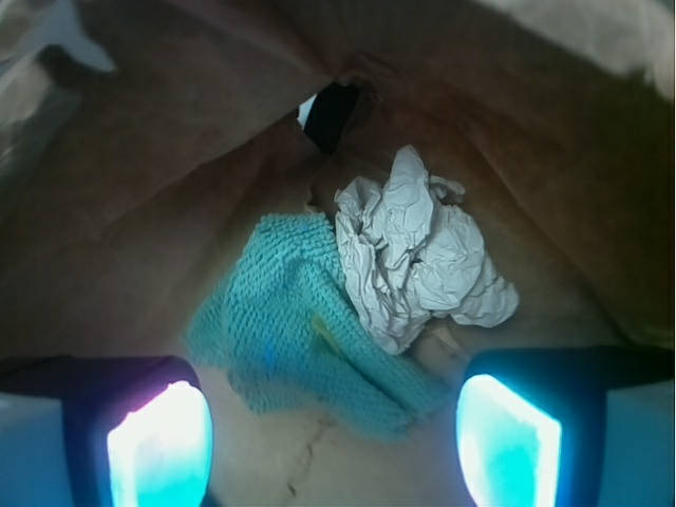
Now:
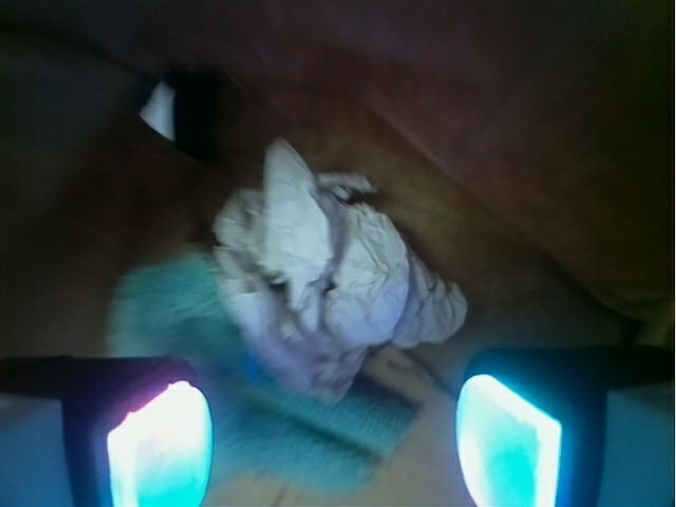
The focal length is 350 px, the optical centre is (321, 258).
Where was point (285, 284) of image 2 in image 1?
[384, 249]
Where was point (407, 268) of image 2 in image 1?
[482, 256]
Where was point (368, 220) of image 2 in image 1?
[456, 217]
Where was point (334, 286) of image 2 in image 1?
[419, 261]
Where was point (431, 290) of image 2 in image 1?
[494, 280]
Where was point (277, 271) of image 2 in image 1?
[379, 239]
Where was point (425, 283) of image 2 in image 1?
[490, 273]
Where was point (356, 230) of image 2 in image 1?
[446, 222]
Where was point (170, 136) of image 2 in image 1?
[305, 126]
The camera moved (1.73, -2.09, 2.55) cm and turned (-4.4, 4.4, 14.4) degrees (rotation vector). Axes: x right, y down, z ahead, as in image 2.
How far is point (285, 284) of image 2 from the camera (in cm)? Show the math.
Match in image 1: (384, 249)
Lens distortion: small
With the camera's turn undone = (384, 249) rotated by (4.4, -4.4, -14.4) degrees = (350, 210)
Parallax in y = 210 - 284 = -74 px
Pixels from centre = 210 - 258 = -48 px
Depth = (focal length * move down - pixels from centre * move ahead) / parallax = (350 * (-2.09) - (-48) * 2.55) / (-74) = (-731.5 - (-122.4)) / (-74) = -609.1 / (-74) = 8.2 cm
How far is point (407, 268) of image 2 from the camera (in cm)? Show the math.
Match in image 1: (482, 256)
Lens distortion: small
With the camera's turn undone = (482, 256) rotated by (4.4, -4.4, -14.4) degrees = (443, 194)
Parallax in y = 194 - 268 = -74 px
Pixels from centre = 194 - 258 = -64 px
Depth = (focal length * move down - pixels from centre * move ahead) / parallax = (350 * (-2.09) - (-64) * 2.55) / (-74) = (-731.5 - (-163.2)) / (-74) = -568.3 / (-74) = 7.7 cm
